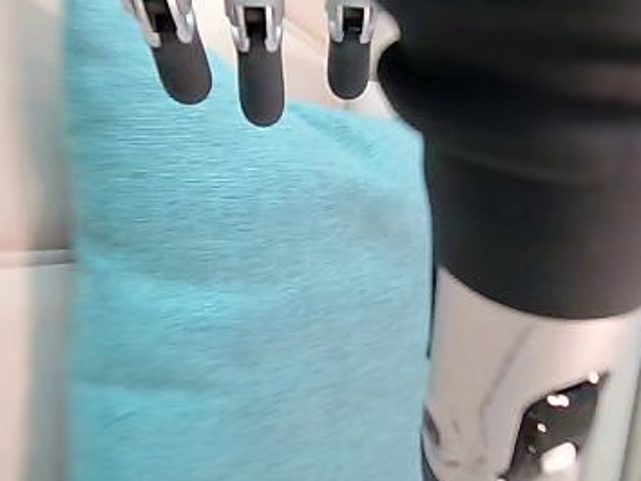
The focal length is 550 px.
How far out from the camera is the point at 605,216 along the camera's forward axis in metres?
0.062

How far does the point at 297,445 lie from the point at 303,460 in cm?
1.3

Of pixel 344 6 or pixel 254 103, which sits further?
pixel 254 103

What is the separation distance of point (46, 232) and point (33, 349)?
2.40 inches

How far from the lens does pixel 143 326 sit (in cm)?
29.0

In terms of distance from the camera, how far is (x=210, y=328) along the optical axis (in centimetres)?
30.0

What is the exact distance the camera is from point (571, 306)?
0.071m

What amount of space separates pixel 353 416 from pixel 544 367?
32.4cm

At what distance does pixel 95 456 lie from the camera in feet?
0.980

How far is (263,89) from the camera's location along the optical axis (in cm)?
18.6

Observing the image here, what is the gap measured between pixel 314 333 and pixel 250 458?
80 millimetres

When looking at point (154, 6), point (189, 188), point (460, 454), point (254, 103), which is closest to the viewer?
point (460, 454)

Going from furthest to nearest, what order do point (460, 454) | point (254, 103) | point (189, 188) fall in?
point (189, 188), point (254, 103), point (460, 454)

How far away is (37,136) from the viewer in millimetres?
275

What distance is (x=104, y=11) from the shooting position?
0.276 metres

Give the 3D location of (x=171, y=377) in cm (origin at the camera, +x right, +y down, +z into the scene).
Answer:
(-7.9, 7.2, 29.7)

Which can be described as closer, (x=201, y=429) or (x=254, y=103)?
(x=254, y=103)

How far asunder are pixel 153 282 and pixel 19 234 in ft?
0.220

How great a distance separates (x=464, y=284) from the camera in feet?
0.257

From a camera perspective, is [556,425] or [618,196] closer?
[618,196]

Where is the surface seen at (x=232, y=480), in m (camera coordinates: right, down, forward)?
(-0.050, 0.137, 0.323)

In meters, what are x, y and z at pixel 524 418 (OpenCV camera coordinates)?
(0.033, 0.029, 0.089)

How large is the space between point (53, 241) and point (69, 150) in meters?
0.047
